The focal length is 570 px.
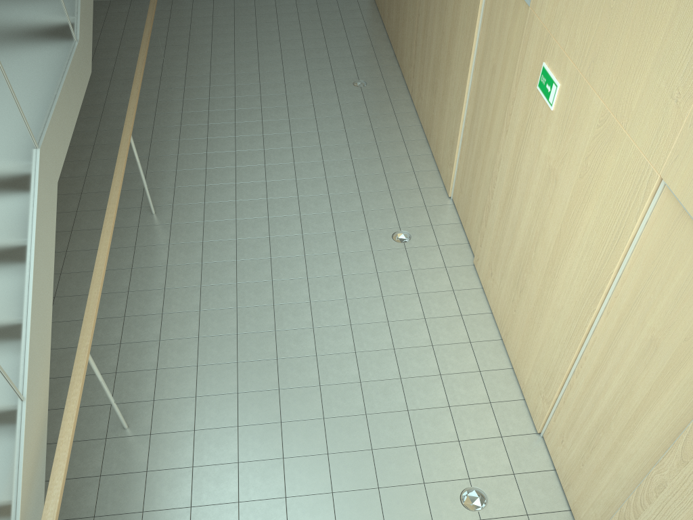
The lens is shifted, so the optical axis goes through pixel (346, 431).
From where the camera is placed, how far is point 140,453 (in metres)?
4.17

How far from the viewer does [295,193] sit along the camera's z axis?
605cm

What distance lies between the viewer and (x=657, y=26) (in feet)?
8.26

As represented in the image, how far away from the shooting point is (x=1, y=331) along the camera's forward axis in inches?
112

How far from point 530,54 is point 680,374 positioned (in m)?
2.51

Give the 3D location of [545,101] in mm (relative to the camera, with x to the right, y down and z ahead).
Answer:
(1252, -2079, 3613)

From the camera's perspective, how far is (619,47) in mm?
2807

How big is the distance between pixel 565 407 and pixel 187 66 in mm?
7150

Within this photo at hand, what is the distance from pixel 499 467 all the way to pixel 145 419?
2.64 metres

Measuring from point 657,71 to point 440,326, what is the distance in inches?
99.9

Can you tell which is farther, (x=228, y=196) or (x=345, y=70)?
(x=345, y=70)

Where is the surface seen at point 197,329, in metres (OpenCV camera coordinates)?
(-1.27, -0.87, 4.90)

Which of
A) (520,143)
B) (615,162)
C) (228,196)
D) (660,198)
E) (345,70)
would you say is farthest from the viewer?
(345,70)

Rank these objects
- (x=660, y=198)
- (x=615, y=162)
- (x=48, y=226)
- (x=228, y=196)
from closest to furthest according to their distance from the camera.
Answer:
(x=660, y=198) < (x=615, y=162) < (x=48, y=226) < (x=228, y=196)

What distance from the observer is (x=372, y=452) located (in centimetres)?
418

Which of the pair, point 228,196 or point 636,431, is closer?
point 636,431

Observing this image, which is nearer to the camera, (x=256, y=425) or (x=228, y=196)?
(x=256, y=425)

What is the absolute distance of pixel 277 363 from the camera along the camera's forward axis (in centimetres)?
468

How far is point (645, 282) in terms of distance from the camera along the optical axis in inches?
111

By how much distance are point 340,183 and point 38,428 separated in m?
4.33

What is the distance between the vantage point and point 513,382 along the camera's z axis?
4554mm

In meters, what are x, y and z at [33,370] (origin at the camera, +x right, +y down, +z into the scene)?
(-1.70, -0.34, 3.12)

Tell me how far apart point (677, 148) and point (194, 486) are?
333 cm
